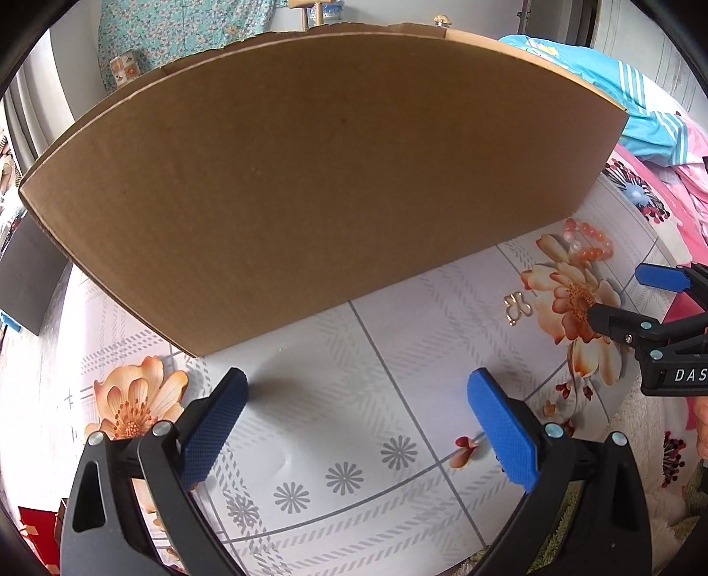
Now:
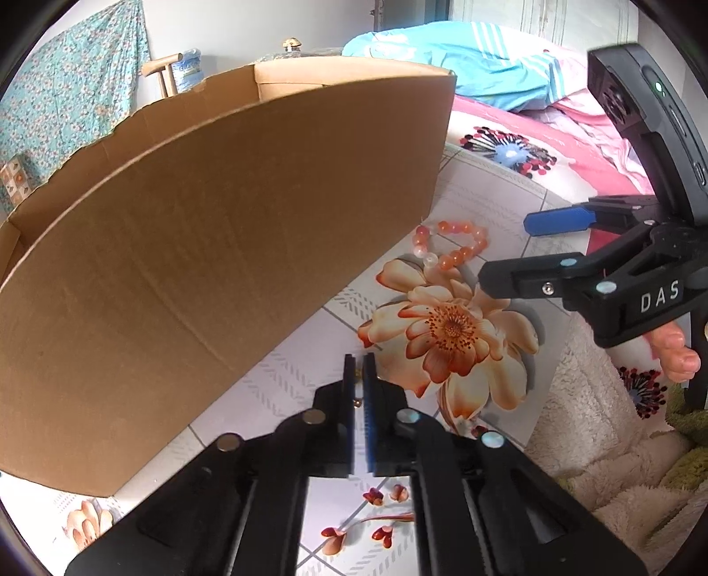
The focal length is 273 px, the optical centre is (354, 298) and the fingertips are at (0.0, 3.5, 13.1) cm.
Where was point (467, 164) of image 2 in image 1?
[604, 187]
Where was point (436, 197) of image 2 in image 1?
[580, 203]
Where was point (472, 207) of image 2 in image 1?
[604, 223]
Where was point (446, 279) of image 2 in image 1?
[582, 267]
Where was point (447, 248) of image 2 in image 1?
[586, 244]
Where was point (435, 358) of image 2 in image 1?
[570, 320]
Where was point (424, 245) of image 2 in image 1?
[572, 233]
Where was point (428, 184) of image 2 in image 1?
[582, 189]
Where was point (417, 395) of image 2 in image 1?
[555, 341]
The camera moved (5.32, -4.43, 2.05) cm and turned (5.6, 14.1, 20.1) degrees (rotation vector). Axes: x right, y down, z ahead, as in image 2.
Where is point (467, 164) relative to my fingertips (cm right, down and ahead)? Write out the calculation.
Same point in image 1: (604, 187)
Lens distortion: too large to triangulate
Depth ≈ 22.5 cm
Right of the camera ≈ 10.9 cm
Down from the camera ≈ -13.0 cm
Offset = (right, down, depth) - fingertips = (10.9, -13.0, 22.5) - (0.0, 3.5, 13.1) = (10.9, -16.5, 9.4) cm
Is that point where the fingertips would close? no
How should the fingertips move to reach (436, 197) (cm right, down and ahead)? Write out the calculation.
Same point in image 1: (580, 203)
Lens distortion: too large to triangulate
Depth ≈ 21.0 cm
Right of the camera ≈ 6.9 cm
Down from the camera ≈ -8.5 cm
Offset = (right, down, depth) - fingertips = (6.9, -8.5, 21.0) - (0.0, 3.5, 13.1) = (6.9, -12.0, 7.9) cm
Is that point where the fingertips would close? no
